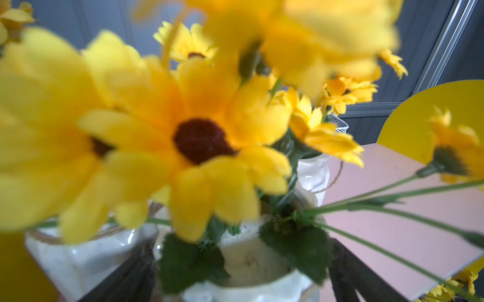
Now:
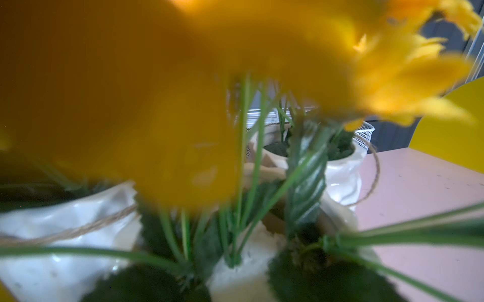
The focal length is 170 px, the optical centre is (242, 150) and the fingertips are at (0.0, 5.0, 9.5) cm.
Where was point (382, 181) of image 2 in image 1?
[346, 173]
